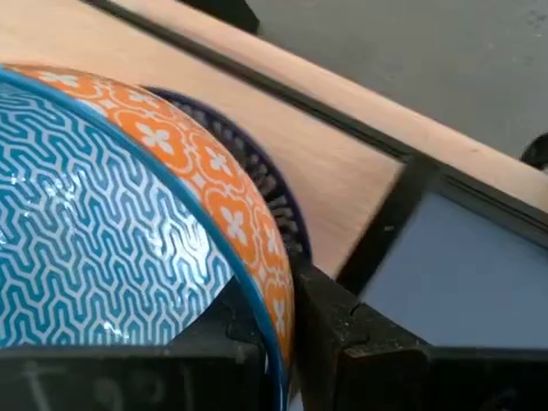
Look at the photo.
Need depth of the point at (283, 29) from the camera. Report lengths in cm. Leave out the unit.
105.0
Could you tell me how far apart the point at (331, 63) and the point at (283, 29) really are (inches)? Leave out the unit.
6.8
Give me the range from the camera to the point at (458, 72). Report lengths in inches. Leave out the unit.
38.1
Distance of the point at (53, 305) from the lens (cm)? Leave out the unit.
12.5
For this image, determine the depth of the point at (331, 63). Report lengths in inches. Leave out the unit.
40.4
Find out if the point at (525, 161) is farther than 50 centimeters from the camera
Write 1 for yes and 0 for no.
0
